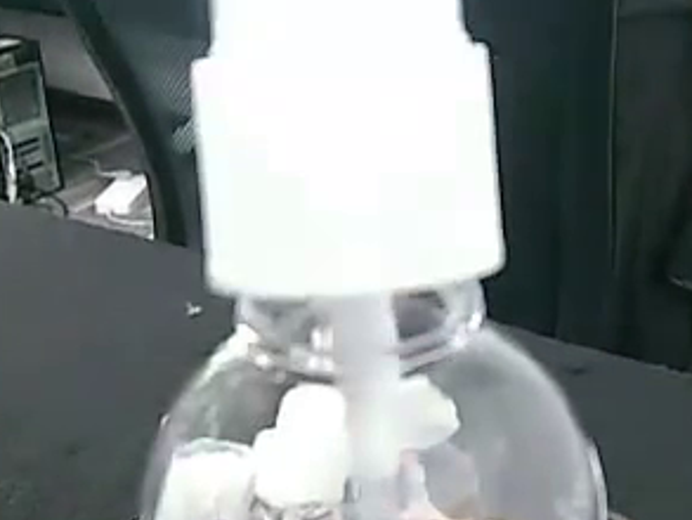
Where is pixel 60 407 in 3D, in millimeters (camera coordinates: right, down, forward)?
(-112, 58, 429)

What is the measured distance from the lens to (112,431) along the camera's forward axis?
412 mm

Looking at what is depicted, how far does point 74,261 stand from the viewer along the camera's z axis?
21.33 inches

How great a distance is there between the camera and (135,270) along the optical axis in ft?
1.743

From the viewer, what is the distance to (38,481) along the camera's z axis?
15.25 inches

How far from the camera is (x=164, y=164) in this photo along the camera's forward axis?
85.9cm

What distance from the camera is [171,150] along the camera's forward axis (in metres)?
0.848

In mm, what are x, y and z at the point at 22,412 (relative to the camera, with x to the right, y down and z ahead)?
(-126, 60, 428)

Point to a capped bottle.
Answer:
[386, 481]

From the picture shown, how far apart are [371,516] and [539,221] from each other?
633 millimetres

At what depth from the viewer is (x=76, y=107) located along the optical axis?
2.697m

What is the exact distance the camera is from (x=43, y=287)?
52.1 cm
